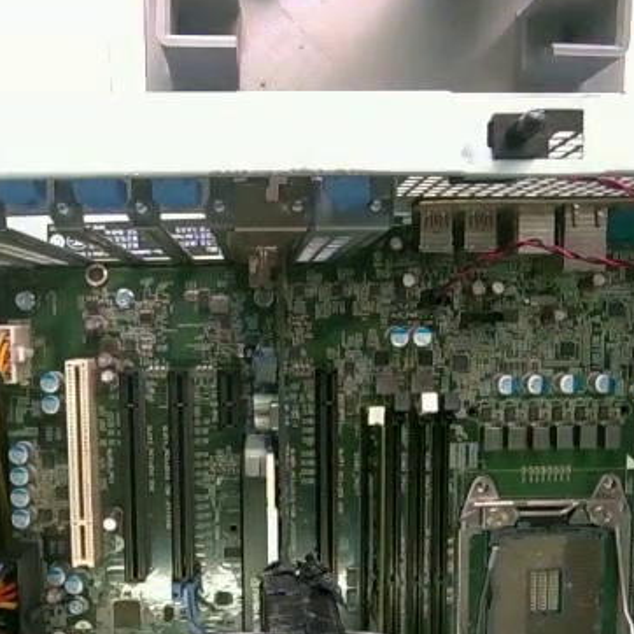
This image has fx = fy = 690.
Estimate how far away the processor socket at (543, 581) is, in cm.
29.6
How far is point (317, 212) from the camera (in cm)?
18.0
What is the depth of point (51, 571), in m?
0.29
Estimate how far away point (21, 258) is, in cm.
25.2
